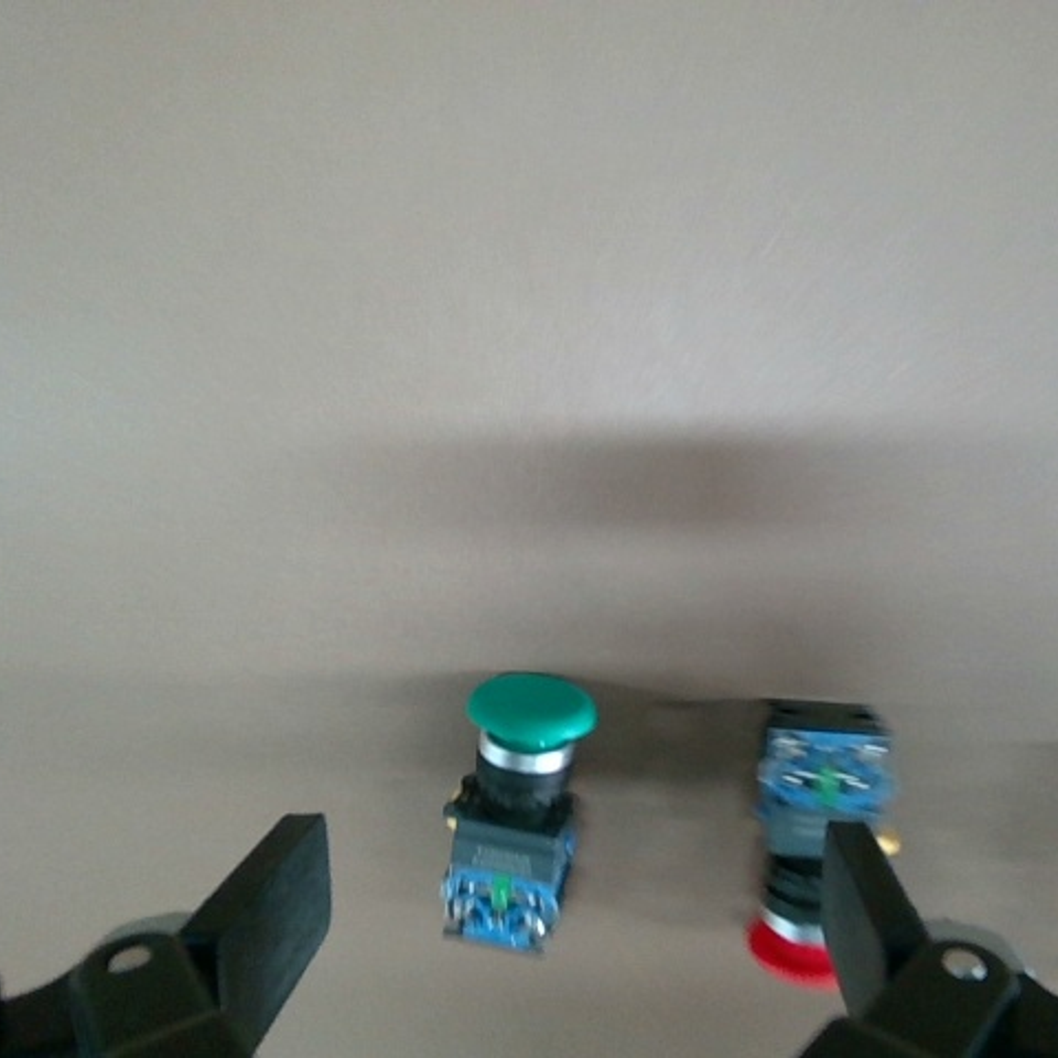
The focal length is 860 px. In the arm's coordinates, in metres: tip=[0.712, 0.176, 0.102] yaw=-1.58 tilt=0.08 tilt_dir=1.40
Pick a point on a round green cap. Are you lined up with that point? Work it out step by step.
Round green cap: at (530, 710)
Spot straight below the gripper: (632, 684)
Gap right in the image ≈ -0.028 m
Gap up in the image ≈ -0.001 m
Image right, in the arm's axes = (cos(yaw), sin(yaw)) = (cos(-1.58), sin(-1.58)) = (-0.009, -1.000)
Image up, in the arm's axes = (-sin(yaw), cos(yaw)) = (1.000, -0.009)
Move = gap right · image right + gap up · image up = -0.028 · (-0.009, -1.000) + (-0.001) · (1.000, -0.009) = (-0.001, 0.028) m
Target = tip + move = (0.712, 0.176) + (-0.001, 0.028) = (0.711, 0.204) m
Length of the move = √((-0.001)² + 0.028²) = 0.028 m
Lined up (within 0.02 m)? 0.028 ≥ 0.02, so no
